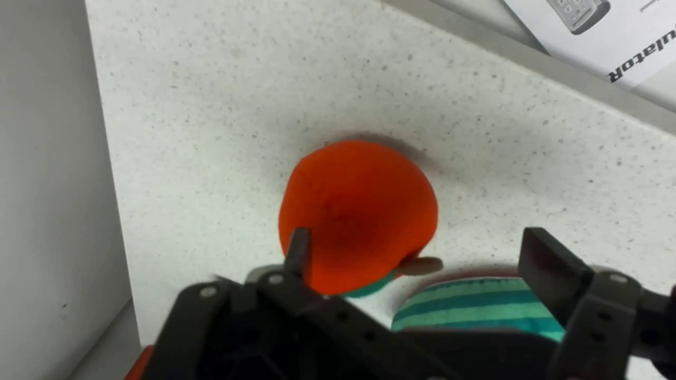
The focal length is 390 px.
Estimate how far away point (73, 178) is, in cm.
39.3
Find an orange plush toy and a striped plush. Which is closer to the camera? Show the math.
Orange plush toy: at (360, 193), depth ≈ 18.1 cm
Striped plush: at (494, 302), depth ≈ 22.4 cm
Depths: 18.1 < 22.4
Closer to the camera: orange plush toy
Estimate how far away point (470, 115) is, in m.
0.185
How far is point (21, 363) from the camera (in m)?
0.446
